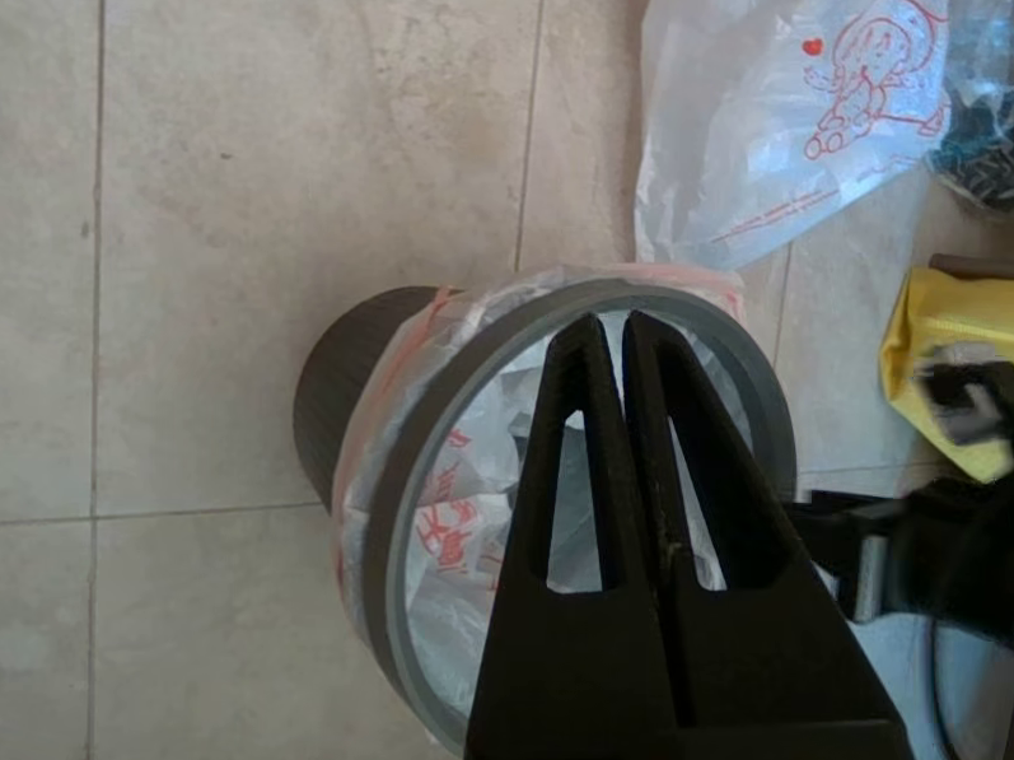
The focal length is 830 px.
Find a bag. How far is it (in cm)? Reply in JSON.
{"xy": [798, 5], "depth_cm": 59.9}
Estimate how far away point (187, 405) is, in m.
0.58
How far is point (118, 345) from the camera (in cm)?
55.0
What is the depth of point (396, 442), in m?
0.35
